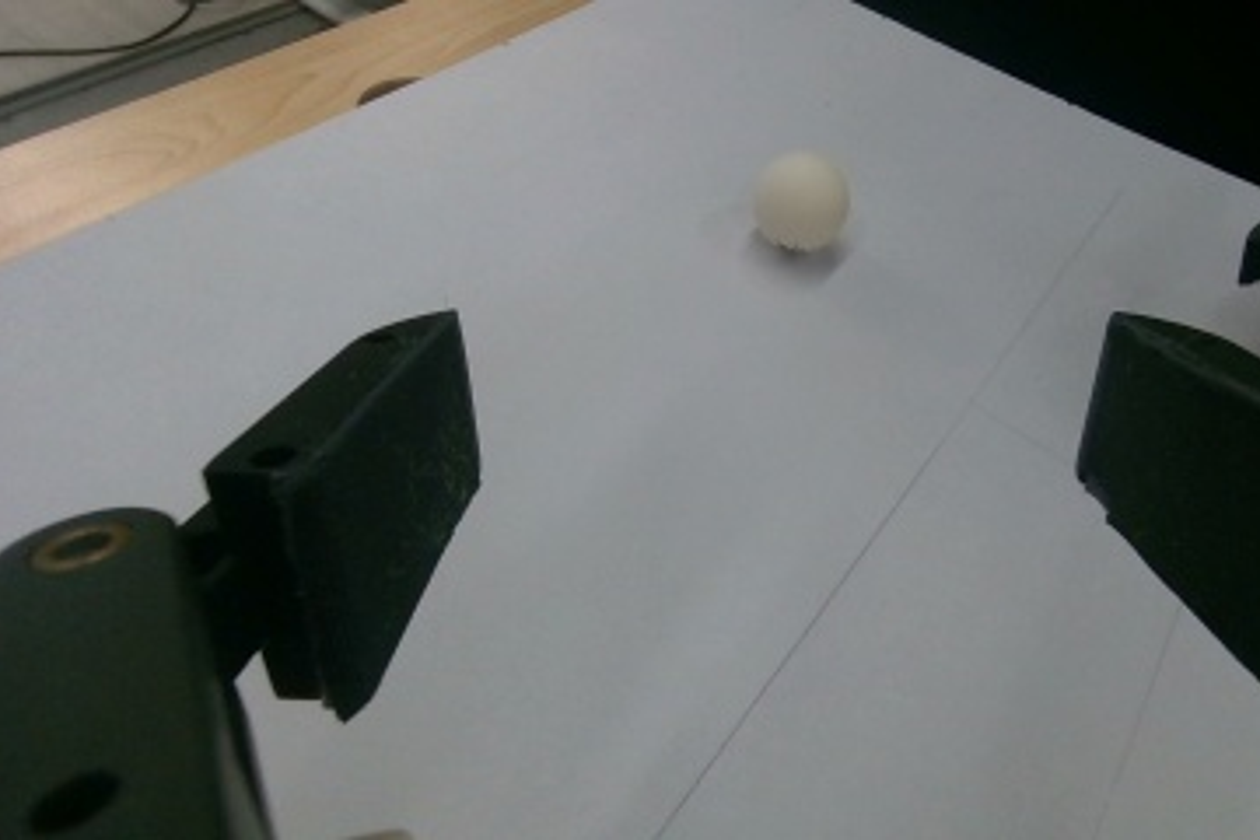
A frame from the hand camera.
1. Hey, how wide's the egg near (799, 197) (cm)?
It measures about 3.8 centimeters.
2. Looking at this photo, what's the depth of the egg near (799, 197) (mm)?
It's roughly 298 millimeters from the lens.
